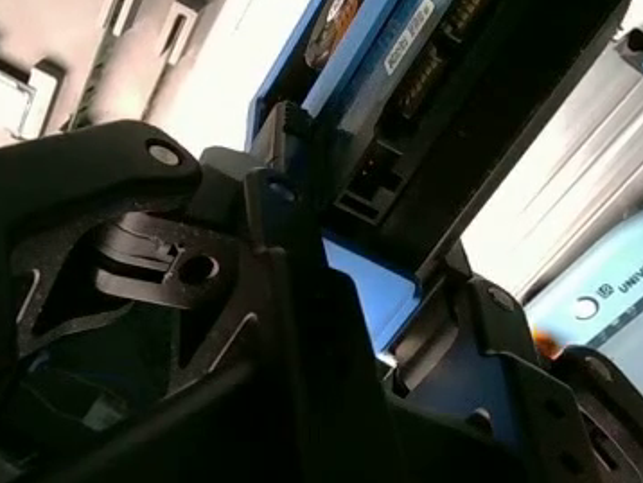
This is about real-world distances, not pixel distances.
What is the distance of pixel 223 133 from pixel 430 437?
398mm

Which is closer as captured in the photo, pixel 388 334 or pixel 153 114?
pixel 388 334

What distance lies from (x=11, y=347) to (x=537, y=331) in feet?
1.486

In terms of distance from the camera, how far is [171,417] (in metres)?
0.075

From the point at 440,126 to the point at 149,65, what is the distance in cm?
34.8

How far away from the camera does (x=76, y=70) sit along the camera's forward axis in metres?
0.445

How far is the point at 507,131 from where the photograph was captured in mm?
126

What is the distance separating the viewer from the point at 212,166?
12.4 centimetres

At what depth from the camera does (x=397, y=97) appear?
127 mm

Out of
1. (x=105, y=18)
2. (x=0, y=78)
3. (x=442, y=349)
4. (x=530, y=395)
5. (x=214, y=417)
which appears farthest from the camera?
(x=0, y=78)

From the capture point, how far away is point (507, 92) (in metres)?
0.124

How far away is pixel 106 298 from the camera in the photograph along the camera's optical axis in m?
0.106

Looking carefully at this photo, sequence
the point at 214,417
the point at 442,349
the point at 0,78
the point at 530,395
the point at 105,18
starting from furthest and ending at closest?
the point at 0,78, the point at 105,18, the point at 442,349, the point at 530,395, the point at 214,417

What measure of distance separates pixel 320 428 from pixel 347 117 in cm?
8.4

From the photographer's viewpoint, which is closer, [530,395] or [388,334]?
[530,395]

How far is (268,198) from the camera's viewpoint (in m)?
0.115

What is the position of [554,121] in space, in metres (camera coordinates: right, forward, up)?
(0.145, 0.446, 0.075)

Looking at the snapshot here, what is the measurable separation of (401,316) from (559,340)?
0.386 m

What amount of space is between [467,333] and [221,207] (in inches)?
1.81

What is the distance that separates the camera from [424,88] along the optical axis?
126mm

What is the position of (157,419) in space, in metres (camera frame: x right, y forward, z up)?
(-0.017, 0.074, -0.019)

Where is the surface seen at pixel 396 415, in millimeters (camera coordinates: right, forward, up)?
(9, 90, -22)

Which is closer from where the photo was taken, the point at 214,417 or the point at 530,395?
the point at 214,417
